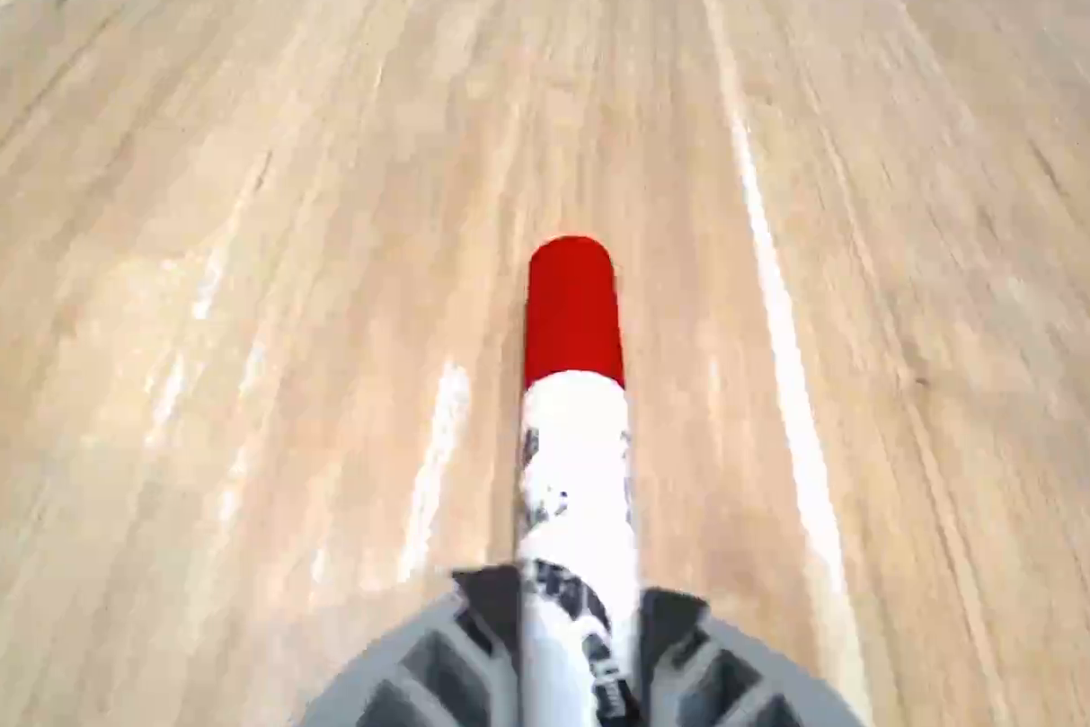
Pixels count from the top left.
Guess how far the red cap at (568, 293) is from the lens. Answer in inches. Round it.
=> 6 inches.
